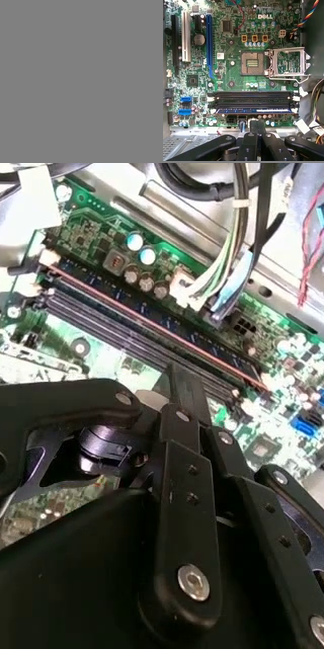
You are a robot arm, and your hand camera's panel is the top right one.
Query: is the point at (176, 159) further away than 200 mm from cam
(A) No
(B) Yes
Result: (A) No
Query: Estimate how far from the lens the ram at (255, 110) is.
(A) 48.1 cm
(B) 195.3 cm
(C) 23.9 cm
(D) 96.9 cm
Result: (C) 23.9 cm
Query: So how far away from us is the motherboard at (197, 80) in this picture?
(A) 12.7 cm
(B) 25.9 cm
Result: (B) 25.9 cm
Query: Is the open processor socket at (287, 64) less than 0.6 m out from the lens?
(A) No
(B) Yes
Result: (B) Yes
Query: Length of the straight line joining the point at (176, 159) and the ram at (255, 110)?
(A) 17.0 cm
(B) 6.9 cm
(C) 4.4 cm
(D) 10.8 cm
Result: (A) 17.0 cm
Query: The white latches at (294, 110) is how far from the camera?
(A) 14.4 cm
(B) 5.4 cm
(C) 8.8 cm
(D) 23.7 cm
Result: (D) 23.7 cm
